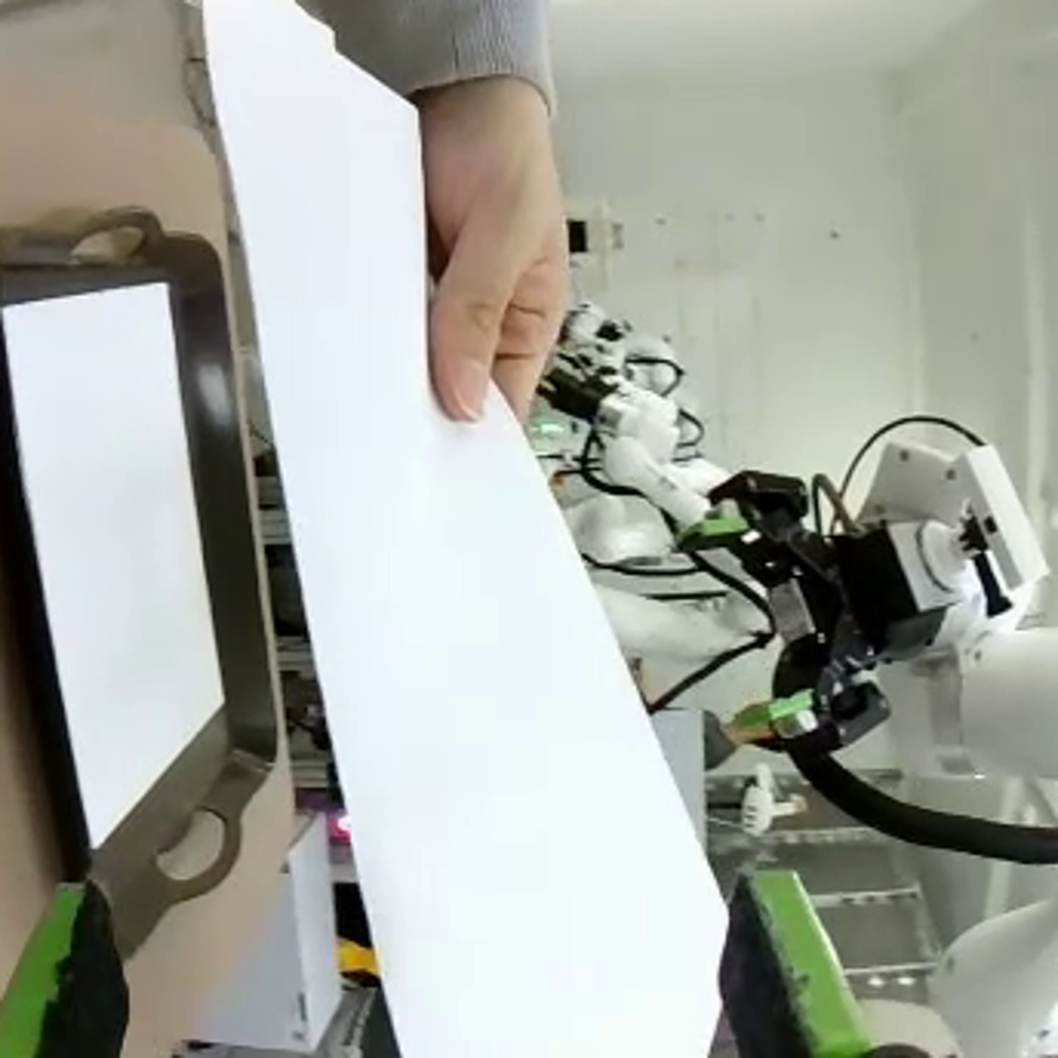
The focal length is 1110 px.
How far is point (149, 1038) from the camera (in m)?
0.650
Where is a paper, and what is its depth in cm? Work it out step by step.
Location: (96, 376)
Edges: (82, 296), (151, 783)
Span in the image = sqrt((151 - 82)^2 + (783 - 296)^2) = 492 px
Actual span: about 29.6 cm
Depth = focal length * actual span / span in the image = 1110 * 29.6 / 492 = 66.8 cm
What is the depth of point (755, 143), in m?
4.680
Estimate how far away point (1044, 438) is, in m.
3.381
